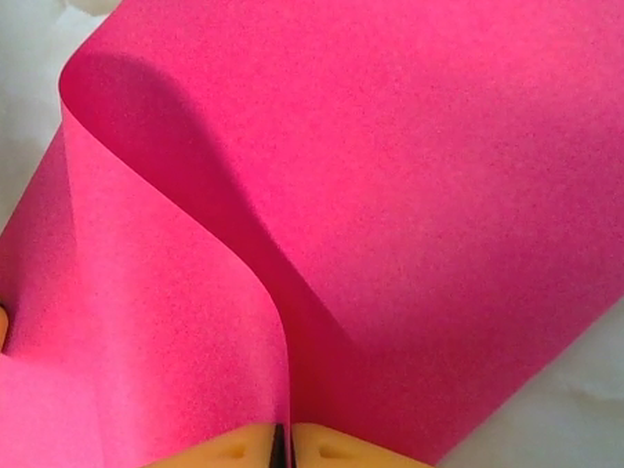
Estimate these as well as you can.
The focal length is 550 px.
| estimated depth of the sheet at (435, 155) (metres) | 0.082 |
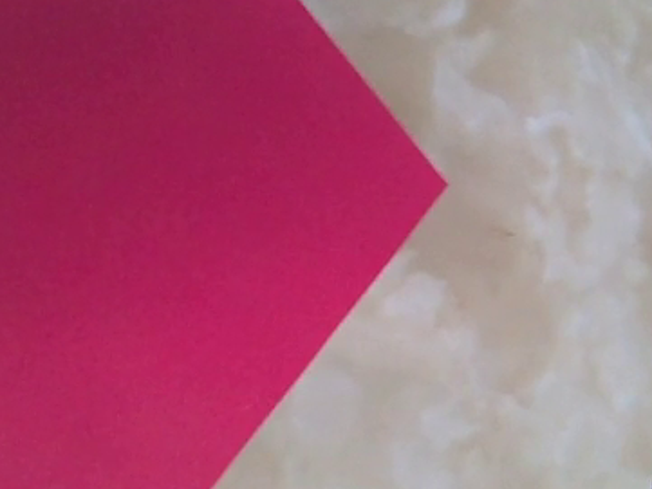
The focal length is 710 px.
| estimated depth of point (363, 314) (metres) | 0.188 |
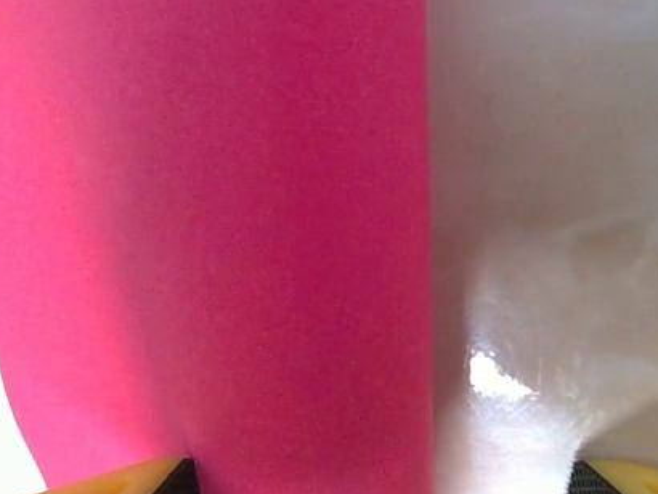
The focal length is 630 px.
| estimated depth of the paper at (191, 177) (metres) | 0.087 |
